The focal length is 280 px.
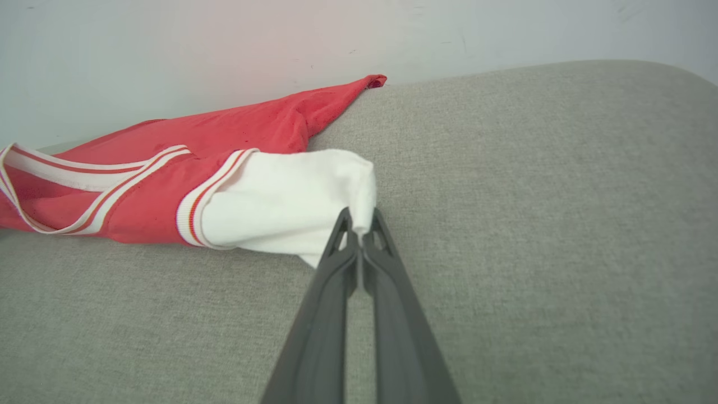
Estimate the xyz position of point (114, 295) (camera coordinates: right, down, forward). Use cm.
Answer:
(-15.9, 6.4, 17.3)

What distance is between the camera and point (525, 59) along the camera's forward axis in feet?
1.325

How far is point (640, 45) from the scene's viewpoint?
1.214 feet

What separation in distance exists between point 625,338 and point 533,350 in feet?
0.141

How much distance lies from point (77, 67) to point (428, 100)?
61.1 centimetres

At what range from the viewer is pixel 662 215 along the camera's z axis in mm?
148

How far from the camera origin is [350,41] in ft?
1.325

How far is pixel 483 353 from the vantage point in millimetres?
123

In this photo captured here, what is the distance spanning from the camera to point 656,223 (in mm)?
146

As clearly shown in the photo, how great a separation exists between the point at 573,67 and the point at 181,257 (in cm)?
38.5

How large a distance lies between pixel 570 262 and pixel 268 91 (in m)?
0.483

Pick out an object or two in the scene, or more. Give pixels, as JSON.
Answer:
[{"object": "cuff", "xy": [291, 208]}]

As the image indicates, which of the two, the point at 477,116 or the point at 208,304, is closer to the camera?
the point at 208,304

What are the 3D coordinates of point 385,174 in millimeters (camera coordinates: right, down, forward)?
(20, -17, 196)

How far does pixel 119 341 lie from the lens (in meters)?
0.153

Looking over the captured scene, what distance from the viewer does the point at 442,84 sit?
0.871 ft

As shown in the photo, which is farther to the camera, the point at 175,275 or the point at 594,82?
the point at 594,82

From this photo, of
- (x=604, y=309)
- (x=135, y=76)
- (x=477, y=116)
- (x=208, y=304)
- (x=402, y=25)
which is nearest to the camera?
(x=604, y=309)
